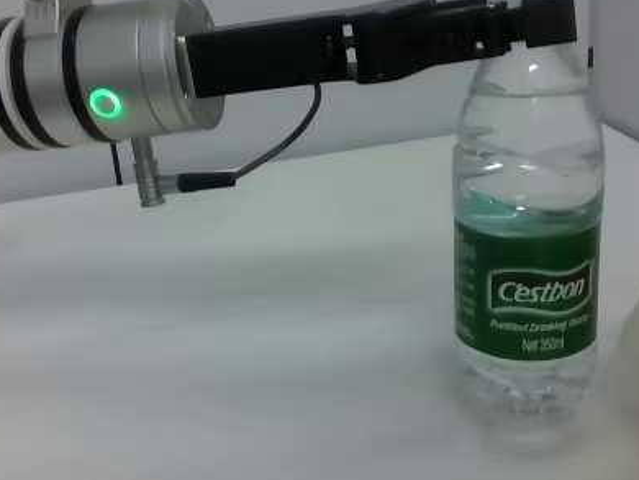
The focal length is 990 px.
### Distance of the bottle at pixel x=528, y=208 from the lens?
It's about 0.377 m away.

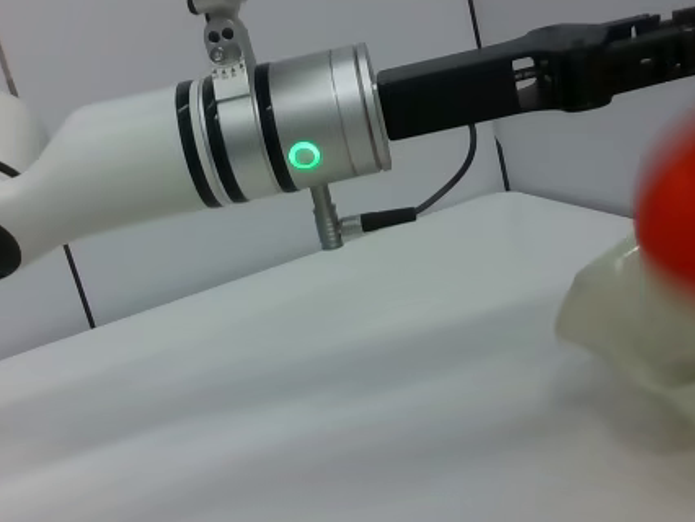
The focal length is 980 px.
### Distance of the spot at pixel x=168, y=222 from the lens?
It's about 0.827 m away.

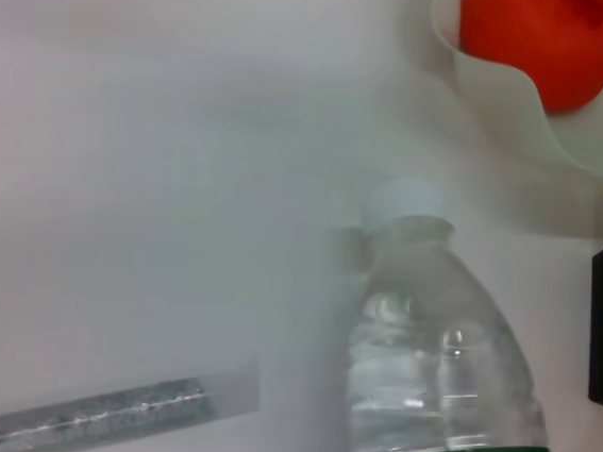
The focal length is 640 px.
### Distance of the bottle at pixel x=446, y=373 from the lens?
It's about 0.178 m away.

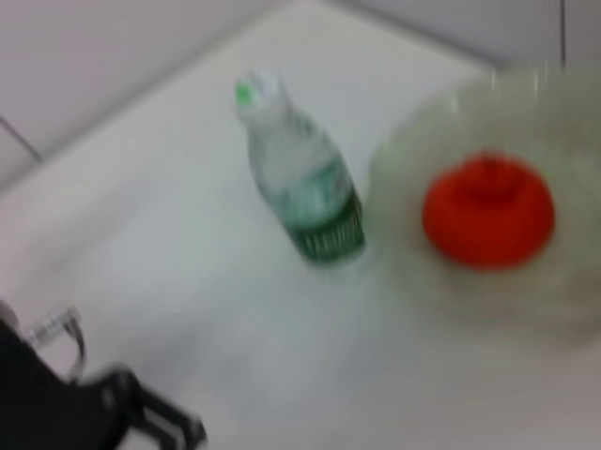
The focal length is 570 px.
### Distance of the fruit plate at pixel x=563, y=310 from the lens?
It's about 0.353 m away.

